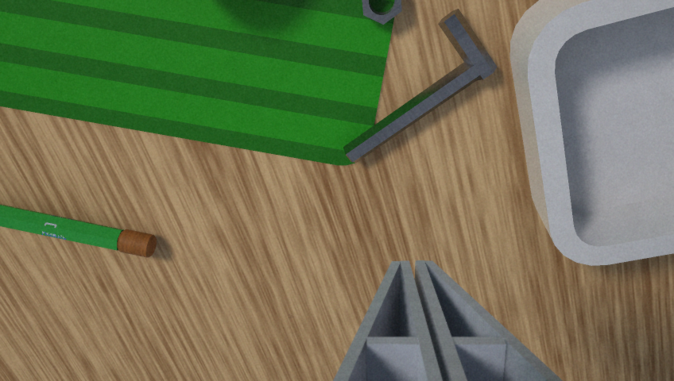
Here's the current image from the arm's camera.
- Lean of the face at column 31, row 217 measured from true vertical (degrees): 30°
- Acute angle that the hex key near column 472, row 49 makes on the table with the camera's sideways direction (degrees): 38°
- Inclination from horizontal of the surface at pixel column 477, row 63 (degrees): 1°
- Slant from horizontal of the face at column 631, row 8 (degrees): 0°
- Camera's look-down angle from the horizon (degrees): 64°
